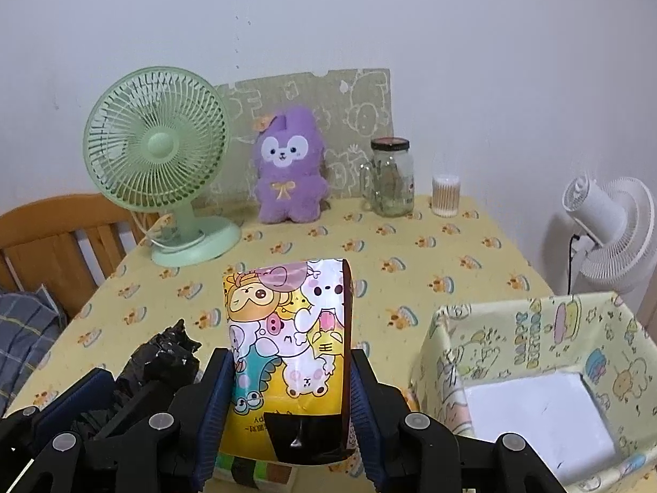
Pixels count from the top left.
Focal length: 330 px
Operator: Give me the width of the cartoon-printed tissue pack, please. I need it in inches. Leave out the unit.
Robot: 1.6
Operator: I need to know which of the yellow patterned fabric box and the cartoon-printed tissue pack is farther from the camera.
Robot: yellow patterned fabric box
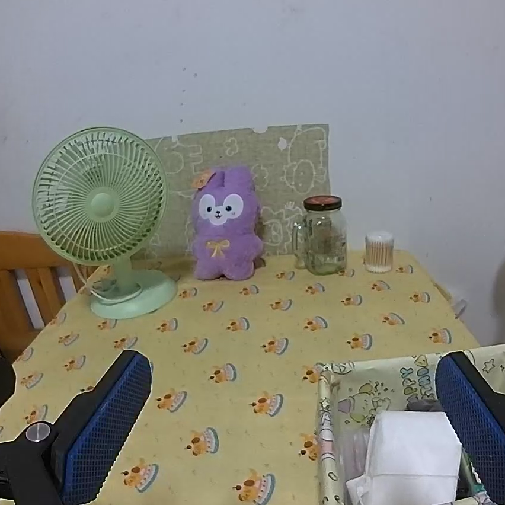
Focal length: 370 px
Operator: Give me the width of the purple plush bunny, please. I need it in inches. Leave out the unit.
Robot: 4.9
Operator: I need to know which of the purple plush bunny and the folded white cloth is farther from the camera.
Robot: purple plush bunny
